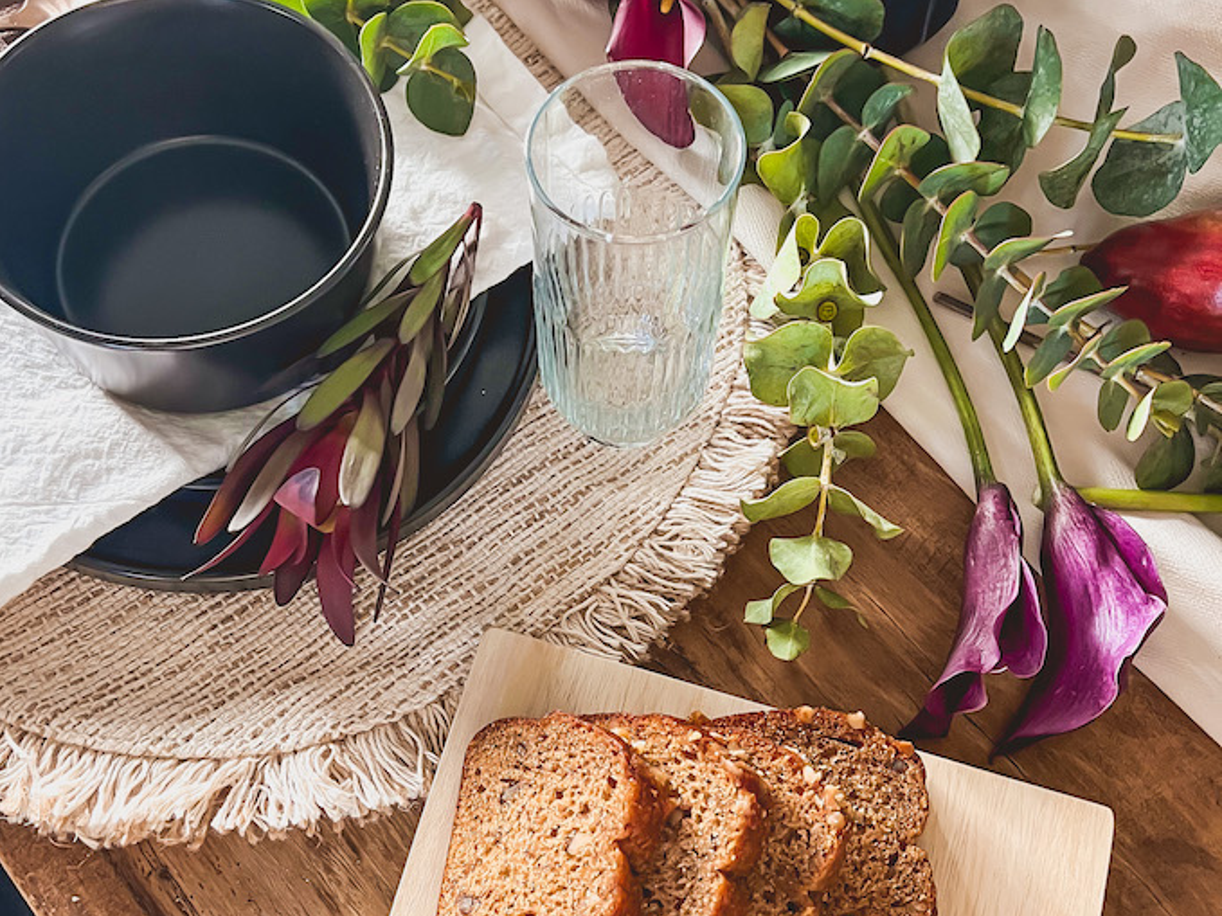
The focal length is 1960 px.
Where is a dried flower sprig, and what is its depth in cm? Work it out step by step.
Pixel: (351, 438)
Opposite edges: (274, 592), (476, 202)
Size in the image = sqrt((476 - 274)**2 + (592 - 202)**2) = 439 px
Actual size ~ 14.6 cm
Depth = focal length * actual size / size in the image = 1960 * 14.6 / 439 = 65.2 cm
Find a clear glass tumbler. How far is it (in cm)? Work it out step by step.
Pixel: (628, 245)
Opposite edges: (618, 445), (639, 62)
Size in the image = sqrt((639 - 618)**2 + (445 - 62)**2) = 384 px
Actual size ~ 13.7 cm
Depth = focal length * actual size / size in the image = 1960 * 13.7 / 384 = 69.9 cm
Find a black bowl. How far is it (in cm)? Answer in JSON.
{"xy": [173, 189], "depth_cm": 70.4}
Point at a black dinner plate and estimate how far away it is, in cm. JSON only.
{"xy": [443, 449], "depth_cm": 68.0}
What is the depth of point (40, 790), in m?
0.656
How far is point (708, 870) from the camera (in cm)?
62.4
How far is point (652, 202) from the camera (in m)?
0.737
